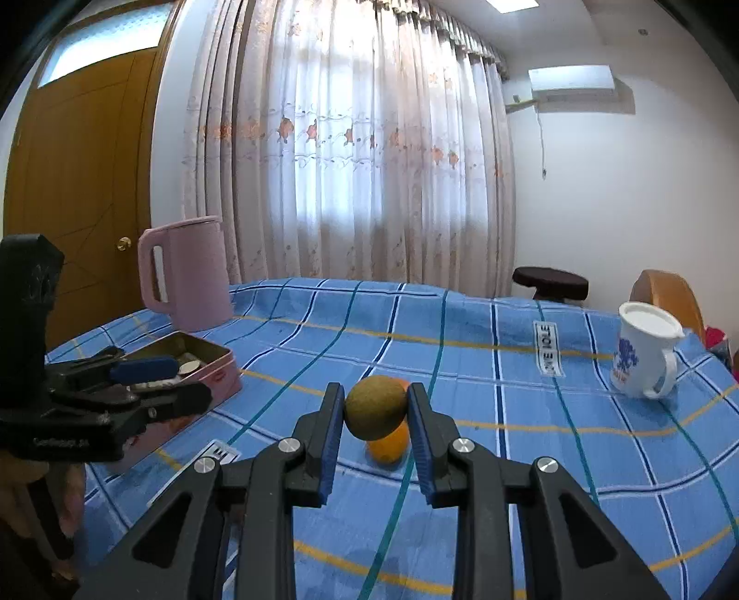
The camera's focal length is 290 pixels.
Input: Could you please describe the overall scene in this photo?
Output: A black gripper holds a round, brownish-green fruit above a table covered with a blue checked cloth, where a pink pitcher, a pinkish box and a white mug also sit. A second black gripper, held by a hand, reaches in from the left. Behind the table are a wooden door, floral curtains over a bright window and a white wall.
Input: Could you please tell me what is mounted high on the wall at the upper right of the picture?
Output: A white air conditioner
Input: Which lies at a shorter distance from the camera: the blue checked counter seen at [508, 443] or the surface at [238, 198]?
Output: the blue checked counter seen at [508, 443]
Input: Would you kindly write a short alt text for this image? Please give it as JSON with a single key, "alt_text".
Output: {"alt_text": "Black gripper holding a small round fruit over a table with a blue checked cloth in a curtained room"}
